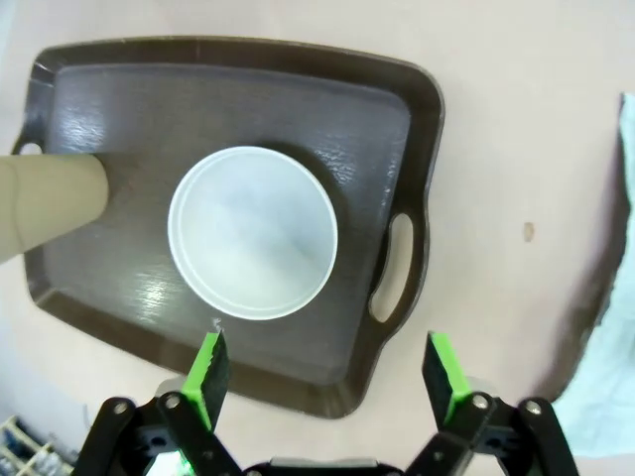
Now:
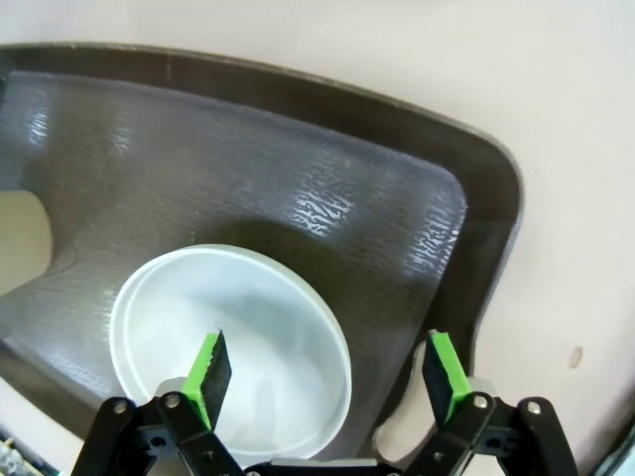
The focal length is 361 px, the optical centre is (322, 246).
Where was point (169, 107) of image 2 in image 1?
[198, 77]
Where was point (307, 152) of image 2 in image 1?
[295, 93]
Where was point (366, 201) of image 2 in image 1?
[339, 121]
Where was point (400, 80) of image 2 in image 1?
[353, 39]
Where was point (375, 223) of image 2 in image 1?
[346, 134]
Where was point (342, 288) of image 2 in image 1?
[329, 183]
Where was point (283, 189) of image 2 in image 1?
[282, 120]
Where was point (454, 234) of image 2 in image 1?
[403, 136]
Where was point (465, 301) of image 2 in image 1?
[415, 178]
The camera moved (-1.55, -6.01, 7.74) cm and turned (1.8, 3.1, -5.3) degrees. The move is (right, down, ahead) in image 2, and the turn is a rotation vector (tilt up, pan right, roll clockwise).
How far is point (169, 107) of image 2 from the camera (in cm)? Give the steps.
Match in image 1: (198, 77)
Lens distortion: too large to triangulate
Depth by eye ≈ 17.9 cm
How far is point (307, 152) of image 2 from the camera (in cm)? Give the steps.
Match in image 1: (295, 93)
Lens distortion: too large to triangulate
Depth by eye ≈ 17.6 cm
